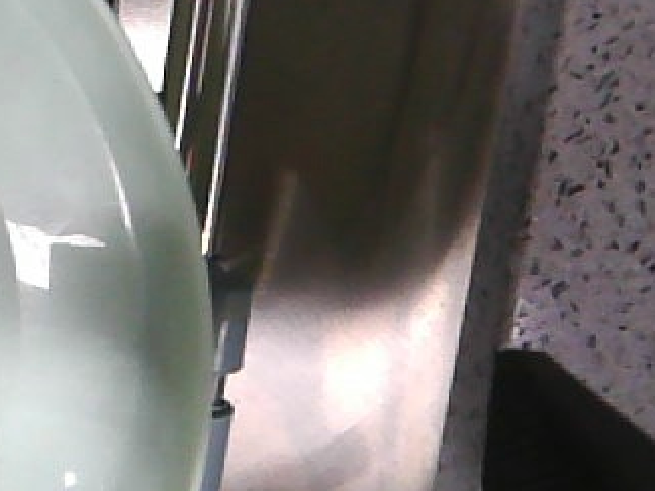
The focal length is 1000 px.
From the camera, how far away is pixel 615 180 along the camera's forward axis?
0.566 ft

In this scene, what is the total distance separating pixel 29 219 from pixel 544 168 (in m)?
0.086

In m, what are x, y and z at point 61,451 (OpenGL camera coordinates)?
(-0.045, -0.035, -0.169)

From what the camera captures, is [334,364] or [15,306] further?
[334,364]

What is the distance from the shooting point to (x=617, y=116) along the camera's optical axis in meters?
0.170

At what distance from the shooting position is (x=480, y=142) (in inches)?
6.81

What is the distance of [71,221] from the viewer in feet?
0.534

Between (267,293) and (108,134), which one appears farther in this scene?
(267,293)

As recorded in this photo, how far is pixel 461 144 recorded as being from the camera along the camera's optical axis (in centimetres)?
17.6

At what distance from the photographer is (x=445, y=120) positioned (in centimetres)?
17.8

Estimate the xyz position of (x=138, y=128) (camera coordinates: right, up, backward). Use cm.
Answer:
(-2.8, 1.7, -14.7)

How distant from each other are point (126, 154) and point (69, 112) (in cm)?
1.3

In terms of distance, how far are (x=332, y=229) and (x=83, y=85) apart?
0.183 ft

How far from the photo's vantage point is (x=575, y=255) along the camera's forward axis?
0.173 meters

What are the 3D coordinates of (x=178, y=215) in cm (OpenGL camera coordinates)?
(-2.2, 0.4, -14.5)

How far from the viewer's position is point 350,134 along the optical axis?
0.610ft

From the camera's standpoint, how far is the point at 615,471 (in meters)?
0.094

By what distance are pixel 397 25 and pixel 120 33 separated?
6.2 cm

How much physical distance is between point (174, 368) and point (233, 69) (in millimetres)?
54

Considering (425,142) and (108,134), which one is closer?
(108,134)

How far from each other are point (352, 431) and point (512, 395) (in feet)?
0.267
